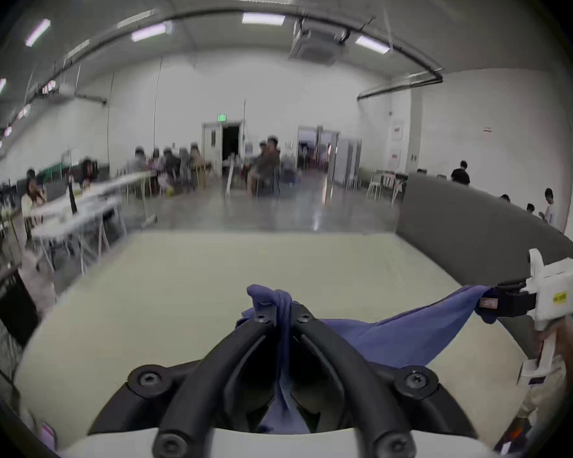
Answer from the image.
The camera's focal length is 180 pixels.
the spot at [338, 269] camera range (cm) ... 83.9
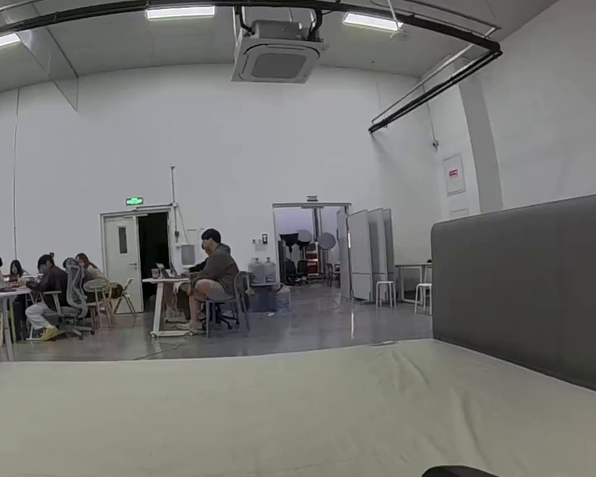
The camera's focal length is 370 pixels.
the spot at [201, 320] camera range (cm) ... 439.2
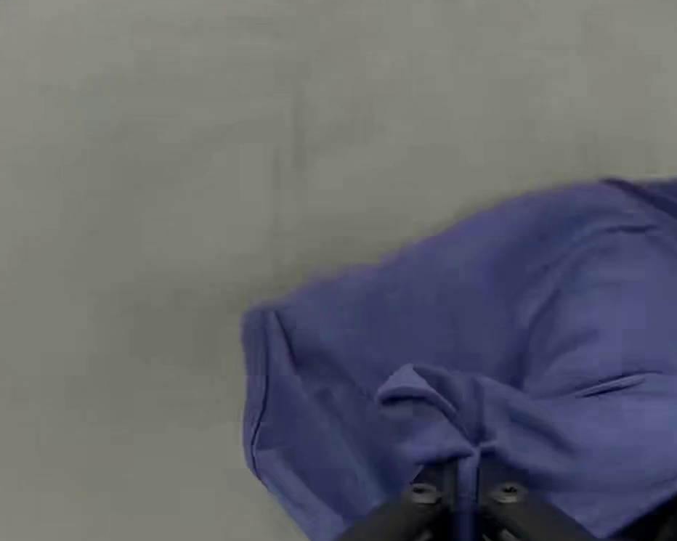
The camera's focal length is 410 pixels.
the spot at [357, 29] camera range (cm) ... 31.9
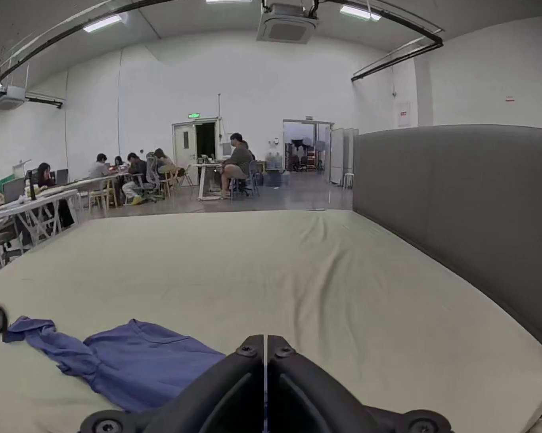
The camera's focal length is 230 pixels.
the spot at [332, 260] camera range (cm) ... 73.7
